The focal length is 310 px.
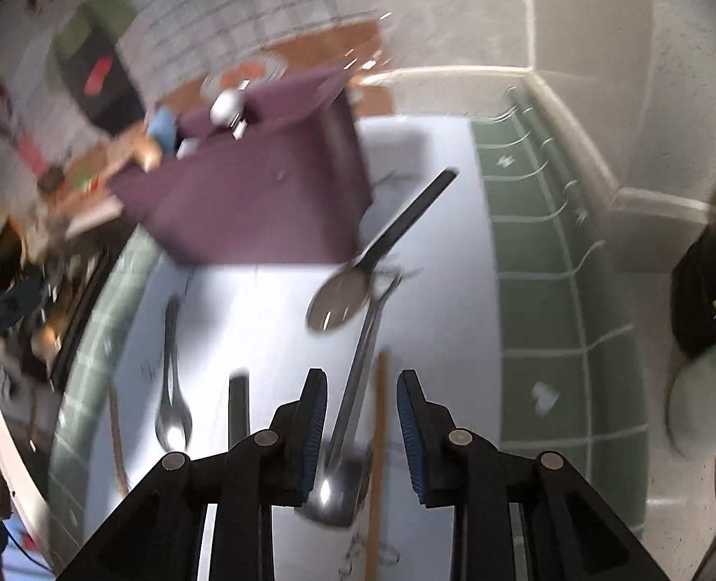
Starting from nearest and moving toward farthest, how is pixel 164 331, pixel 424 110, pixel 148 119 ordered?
pixel 164 331
pixel 424 110
pixel 148 119

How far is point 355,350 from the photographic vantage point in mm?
171

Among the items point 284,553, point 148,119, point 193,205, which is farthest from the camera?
point 148,119

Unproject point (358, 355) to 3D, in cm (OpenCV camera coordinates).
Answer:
(0.0, 3.6, 16.8)

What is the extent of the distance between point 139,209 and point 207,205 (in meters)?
0.071

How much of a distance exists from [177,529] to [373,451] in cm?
11.0

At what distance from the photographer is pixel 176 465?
0.061m

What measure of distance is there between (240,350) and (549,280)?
198mm

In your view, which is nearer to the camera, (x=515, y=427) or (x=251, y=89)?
(x=515, y=427)

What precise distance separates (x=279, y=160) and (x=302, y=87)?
0.076m

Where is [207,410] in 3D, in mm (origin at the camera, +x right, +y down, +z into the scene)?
(-96, 76, 171)

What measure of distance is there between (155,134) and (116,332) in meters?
0.185

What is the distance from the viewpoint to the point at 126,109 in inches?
11.97

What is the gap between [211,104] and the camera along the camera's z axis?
19.1cm

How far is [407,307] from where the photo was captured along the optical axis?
0.177 m

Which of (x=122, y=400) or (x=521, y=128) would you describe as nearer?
(x=122, y=400)

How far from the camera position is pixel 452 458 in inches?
2.79

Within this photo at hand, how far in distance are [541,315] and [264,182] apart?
0.166m

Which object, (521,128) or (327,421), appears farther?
(521,128)

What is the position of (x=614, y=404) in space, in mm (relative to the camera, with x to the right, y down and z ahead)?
(121, 53, 102)

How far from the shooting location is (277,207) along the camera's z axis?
0.166m

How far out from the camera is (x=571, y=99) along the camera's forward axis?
0.518 feet

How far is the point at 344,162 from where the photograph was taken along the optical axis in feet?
0.540
